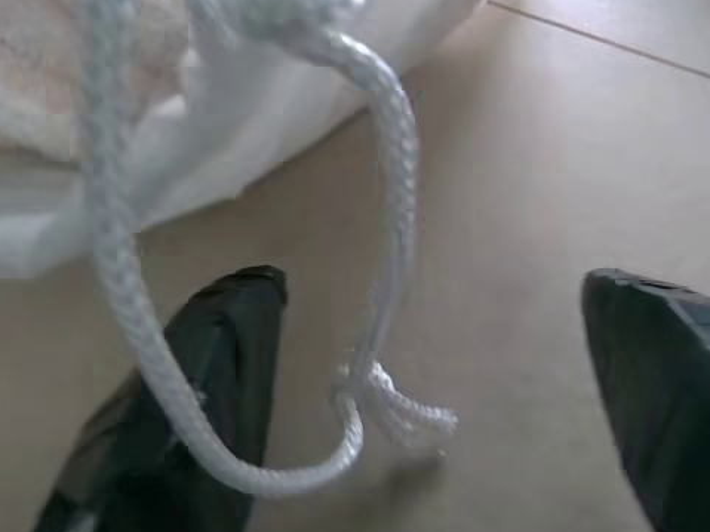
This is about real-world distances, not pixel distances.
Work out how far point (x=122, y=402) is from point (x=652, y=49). 8.7 in.
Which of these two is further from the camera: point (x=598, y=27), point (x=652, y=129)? Point (x=598, y=27).
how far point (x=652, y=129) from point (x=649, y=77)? 1.2 in.
